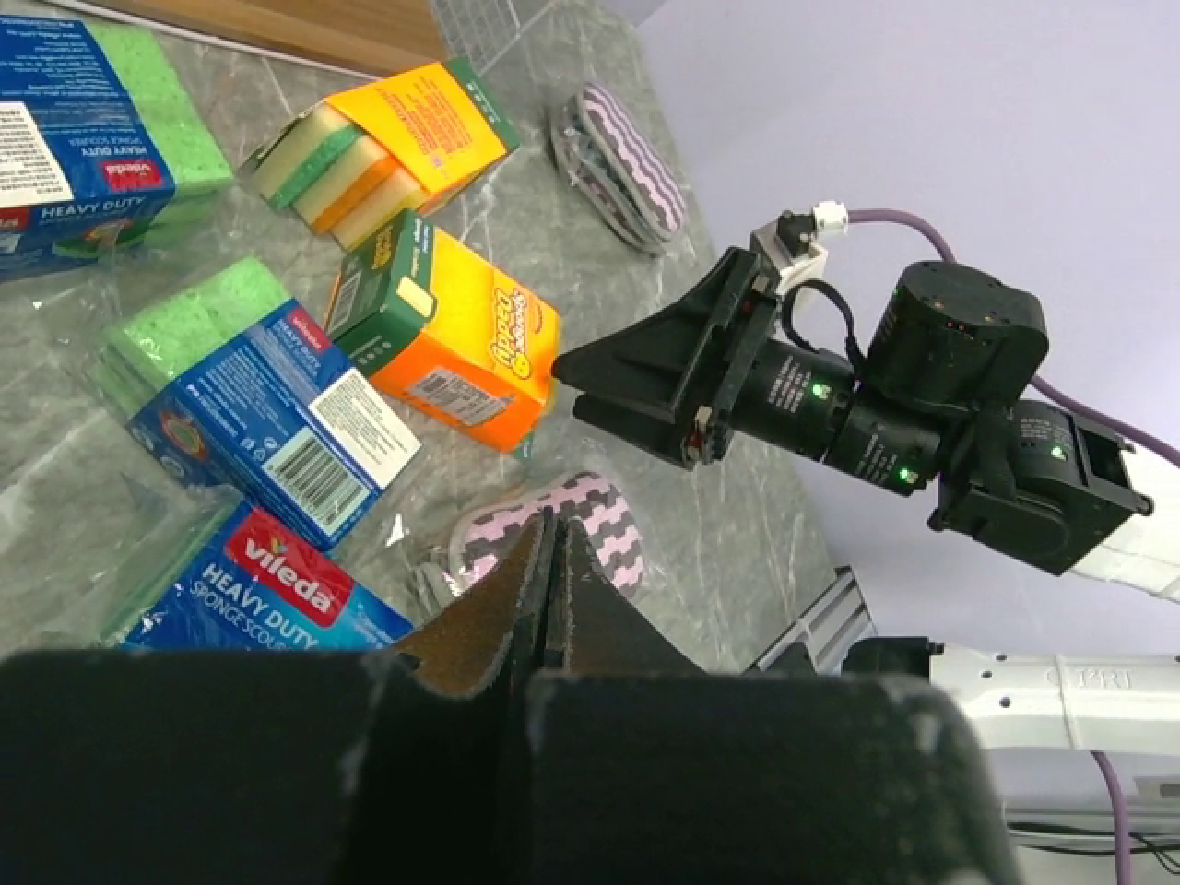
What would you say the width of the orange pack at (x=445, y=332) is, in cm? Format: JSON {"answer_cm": 9.3}
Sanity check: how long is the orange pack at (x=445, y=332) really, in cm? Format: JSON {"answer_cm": 13.8}
